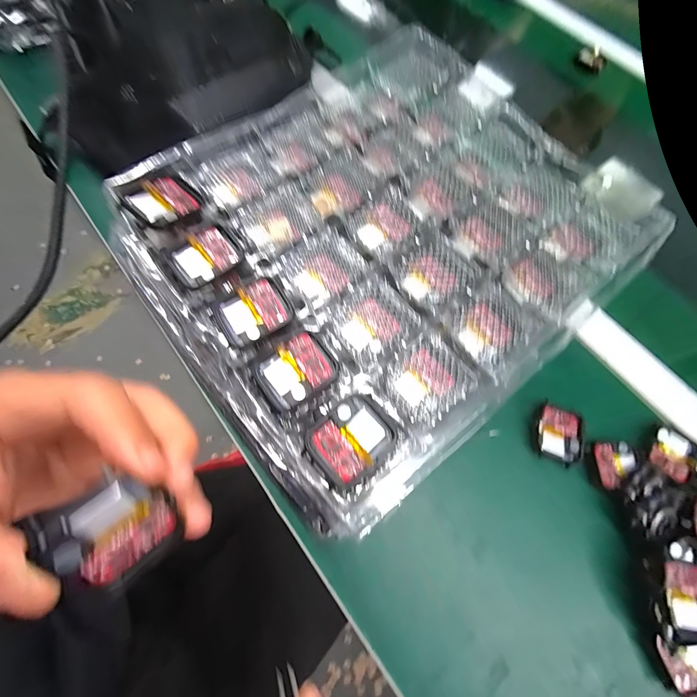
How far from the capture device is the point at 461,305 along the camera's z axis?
0.202 meters

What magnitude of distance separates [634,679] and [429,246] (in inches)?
12.47

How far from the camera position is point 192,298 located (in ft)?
0.631

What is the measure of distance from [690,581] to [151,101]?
1.913 ft

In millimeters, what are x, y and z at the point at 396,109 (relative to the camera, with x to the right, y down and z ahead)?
(39, -196, 255)

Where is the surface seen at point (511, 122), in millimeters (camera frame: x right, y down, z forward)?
(129, -180, 246)

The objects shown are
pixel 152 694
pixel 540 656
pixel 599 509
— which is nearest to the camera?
pixel 540 656

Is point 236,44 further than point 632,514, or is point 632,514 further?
point 236,44

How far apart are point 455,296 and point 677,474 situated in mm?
236

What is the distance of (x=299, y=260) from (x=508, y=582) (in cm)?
27.1

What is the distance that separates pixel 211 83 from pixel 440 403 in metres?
0.381

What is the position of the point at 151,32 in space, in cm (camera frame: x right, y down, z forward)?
(-16.6, -26.6, 26.1)

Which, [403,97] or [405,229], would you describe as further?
[403,97]

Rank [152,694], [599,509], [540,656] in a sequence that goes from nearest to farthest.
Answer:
[540,656]
[599,509]
[152,694]

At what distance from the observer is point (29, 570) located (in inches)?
3.93

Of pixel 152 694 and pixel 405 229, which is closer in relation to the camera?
pixel 405 229

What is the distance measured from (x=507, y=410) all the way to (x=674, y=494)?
0.123 metres

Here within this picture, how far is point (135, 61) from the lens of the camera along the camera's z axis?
0.271 metres

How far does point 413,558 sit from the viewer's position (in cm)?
22.6

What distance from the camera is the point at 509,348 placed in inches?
7.48

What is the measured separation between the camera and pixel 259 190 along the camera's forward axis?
0.229 meters

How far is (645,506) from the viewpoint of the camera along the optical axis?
0.221 meters

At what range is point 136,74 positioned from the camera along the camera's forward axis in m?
0.280
